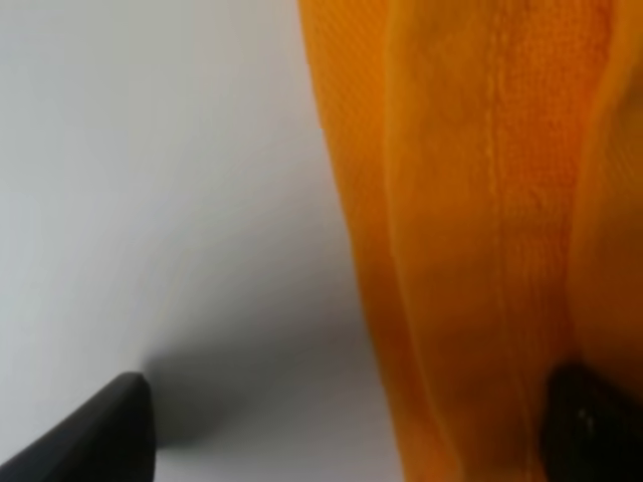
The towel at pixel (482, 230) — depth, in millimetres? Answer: About 111 mm.
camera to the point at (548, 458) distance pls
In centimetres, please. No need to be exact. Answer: Estimated at 12 cm.
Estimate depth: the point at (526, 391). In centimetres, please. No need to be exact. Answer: I'd estimate 12 cm.
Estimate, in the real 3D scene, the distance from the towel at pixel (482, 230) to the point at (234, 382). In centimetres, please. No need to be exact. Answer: Around 6 cm.
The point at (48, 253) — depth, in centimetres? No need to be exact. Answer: The point at (48, 253) sits about 12 cm away.
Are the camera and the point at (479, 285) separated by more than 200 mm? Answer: No
